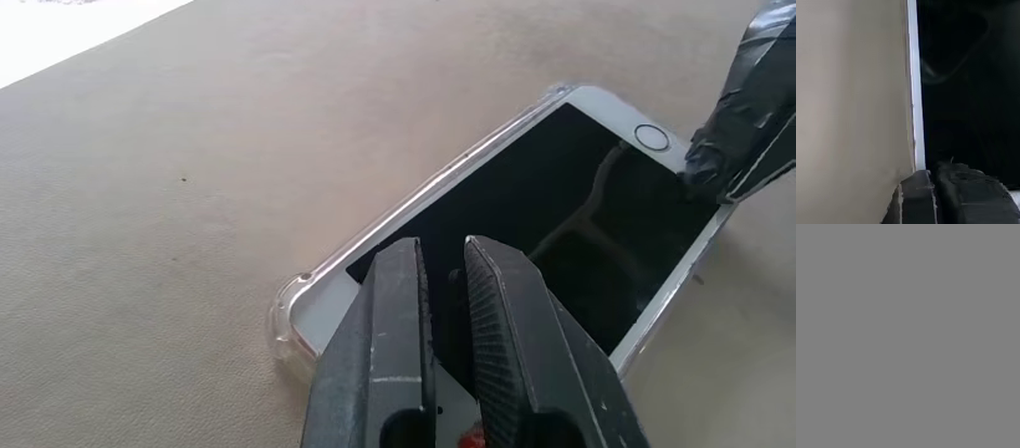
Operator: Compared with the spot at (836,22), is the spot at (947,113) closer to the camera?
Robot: Yes.
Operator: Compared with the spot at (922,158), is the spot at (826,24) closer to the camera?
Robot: No.
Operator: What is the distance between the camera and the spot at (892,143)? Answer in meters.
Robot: The distance from the camera to the spot at (892,143) comes out to 0.117 meters.
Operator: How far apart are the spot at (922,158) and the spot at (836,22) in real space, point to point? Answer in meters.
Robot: Going straight from the spot at (922,158) to the spot at (836,22) covers 0.057 meters.
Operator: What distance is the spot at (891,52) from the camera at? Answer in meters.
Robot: The spot at (891,52) sits 0.128 meters from the camera.
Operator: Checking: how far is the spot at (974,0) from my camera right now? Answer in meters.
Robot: The spot at (974,0) sits 0.121 meters from the camera.
